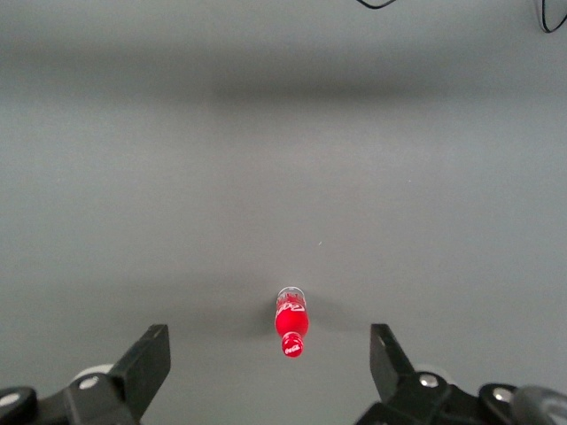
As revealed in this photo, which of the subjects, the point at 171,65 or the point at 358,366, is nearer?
the point at 171,65

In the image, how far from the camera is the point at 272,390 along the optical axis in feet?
2.169

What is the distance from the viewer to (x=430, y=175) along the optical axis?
61.7 centimetres

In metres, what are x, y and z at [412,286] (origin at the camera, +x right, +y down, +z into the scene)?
(0.223, 0.139, 0.637)

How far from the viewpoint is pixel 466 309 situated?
643mm

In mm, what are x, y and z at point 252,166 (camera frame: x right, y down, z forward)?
(-65, -77, 618)

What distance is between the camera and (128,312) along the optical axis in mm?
643

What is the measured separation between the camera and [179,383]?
2.184ft

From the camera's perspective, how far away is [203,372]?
2.153ft

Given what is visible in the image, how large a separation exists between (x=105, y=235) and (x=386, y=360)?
0.622m

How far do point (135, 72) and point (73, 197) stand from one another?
24.3 cm

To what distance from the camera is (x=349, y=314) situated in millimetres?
643

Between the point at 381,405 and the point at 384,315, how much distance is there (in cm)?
60.8

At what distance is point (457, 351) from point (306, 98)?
53.7cm

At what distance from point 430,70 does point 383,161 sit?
0.560 ft

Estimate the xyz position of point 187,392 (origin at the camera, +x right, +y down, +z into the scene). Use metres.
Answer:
(-0.190, 0.343, 0.663)

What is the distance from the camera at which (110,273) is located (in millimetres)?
633

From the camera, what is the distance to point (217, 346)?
2.124 ft

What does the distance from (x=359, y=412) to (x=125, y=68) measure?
77.3 centimetres
